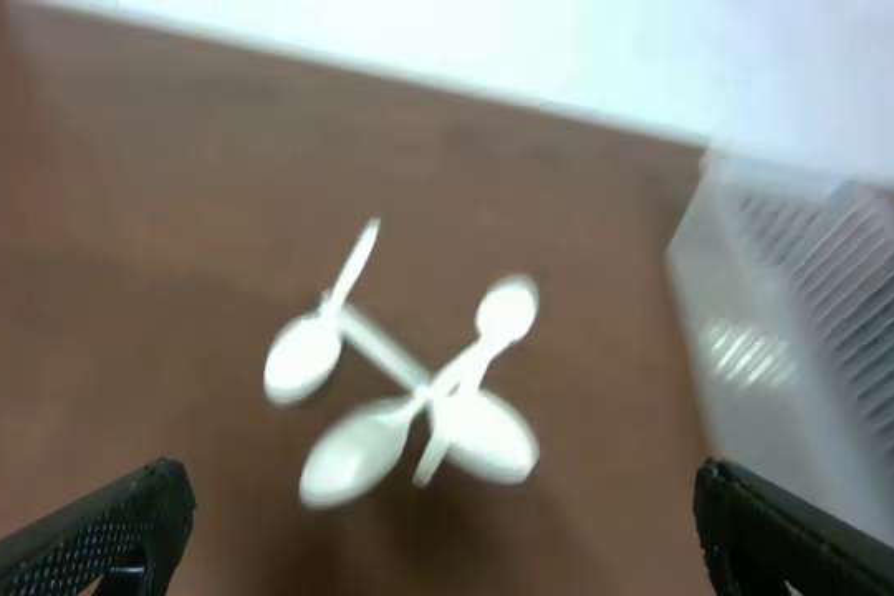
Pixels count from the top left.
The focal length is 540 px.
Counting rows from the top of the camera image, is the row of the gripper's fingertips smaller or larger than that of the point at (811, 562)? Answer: smaller
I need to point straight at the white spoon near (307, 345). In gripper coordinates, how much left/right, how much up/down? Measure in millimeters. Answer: left: 75, then down: 91
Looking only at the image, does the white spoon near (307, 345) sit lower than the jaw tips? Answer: no
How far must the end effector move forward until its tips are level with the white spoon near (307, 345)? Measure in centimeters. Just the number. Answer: 19.9
